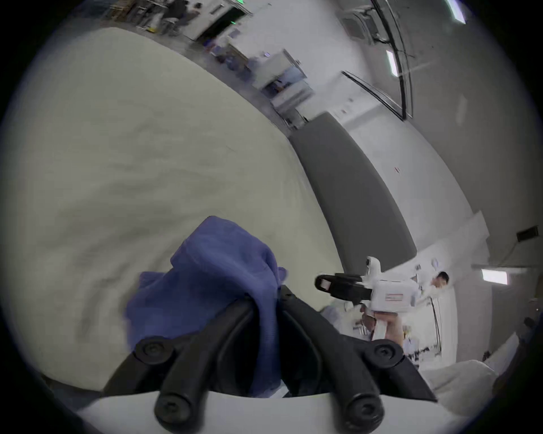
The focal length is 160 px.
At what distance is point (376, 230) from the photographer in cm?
88.6

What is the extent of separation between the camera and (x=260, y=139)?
85.0cm

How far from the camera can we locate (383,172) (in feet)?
19.31

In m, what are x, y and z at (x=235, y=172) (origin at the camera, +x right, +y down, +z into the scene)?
(-0.118, -0.150, 0.507)

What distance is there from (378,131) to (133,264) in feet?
30.55

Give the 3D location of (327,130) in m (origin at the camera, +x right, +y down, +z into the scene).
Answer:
(0.491, -0.766, 1.230)

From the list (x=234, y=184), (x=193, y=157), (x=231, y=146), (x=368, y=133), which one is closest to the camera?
(x=193, y=157)

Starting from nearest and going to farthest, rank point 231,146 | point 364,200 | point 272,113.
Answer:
point 231,146 < point 364,200 < point 272,113

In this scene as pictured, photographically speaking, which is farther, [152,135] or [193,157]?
[193,157]

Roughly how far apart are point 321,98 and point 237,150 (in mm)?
8756

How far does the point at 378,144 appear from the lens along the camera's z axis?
6.14 metres

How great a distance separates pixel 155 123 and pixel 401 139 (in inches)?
349.10

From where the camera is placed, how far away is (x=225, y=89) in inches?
33.34

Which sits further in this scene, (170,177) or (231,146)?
(231,146)

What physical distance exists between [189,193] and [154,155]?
0.12 m

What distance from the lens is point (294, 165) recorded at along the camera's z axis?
116.4cm

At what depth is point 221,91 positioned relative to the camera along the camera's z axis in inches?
30.43

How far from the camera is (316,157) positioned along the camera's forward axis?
125.0 cm

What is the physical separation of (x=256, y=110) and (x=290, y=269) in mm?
1274

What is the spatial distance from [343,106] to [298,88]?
3.22m

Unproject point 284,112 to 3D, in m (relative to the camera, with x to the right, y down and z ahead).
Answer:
(0.577, -4.653, 6.112)

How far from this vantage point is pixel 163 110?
34.1 centimetres

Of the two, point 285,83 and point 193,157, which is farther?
point 285,83
